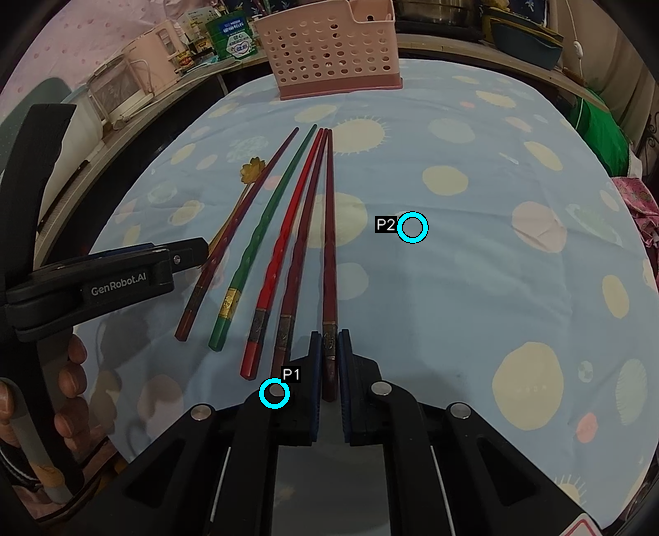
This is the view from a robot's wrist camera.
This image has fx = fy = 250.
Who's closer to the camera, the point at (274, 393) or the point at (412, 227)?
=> the point at (274, 393)
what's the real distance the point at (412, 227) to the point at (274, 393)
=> approximately 12.6 cm
